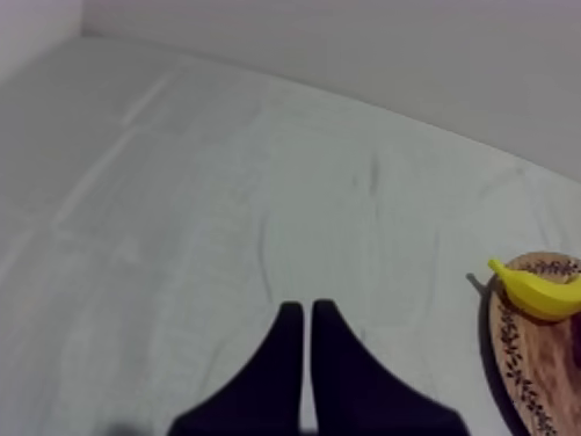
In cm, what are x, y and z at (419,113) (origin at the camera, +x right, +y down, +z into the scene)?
(19.8, -16.3, 66.1)

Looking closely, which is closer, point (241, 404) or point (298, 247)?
point (241, 404)

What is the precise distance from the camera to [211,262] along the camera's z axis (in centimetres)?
37.0

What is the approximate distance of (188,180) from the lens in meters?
0.440

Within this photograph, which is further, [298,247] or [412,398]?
[298,247]

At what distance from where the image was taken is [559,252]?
49.9 centimetres

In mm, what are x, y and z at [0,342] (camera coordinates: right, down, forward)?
(-209, 89, 265)

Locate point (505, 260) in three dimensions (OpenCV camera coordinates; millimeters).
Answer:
(240, 47, 462)

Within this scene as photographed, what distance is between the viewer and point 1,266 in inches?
12.26

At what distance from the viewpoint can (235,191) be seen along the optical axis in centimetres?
44.1

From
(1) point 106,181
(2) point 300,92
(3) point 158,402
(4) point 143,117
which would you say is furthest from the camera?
(2) point 300,92

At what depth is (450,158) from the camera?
23.59 inches

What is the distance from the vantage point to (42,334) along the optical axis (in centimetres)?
28.1

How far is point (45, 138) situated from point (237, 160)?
22.0cm

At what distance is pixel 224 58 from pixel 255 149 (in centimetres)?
23.6

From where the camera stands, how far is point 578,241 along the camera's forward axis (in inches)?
20.94

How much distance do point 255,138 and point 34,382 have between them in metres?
0.361

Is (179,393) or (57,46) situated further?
(57,46)

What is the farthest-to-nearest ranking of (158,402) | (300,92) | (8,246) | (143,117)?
(300,92) → (143,117) → (8,246) → (158,402)

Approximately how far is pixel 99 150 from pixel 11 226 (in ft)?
0.447

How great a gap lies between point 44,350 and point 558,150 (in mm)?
759

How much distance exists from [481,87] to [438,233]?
0.294m

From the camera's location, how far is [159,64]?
0.613m
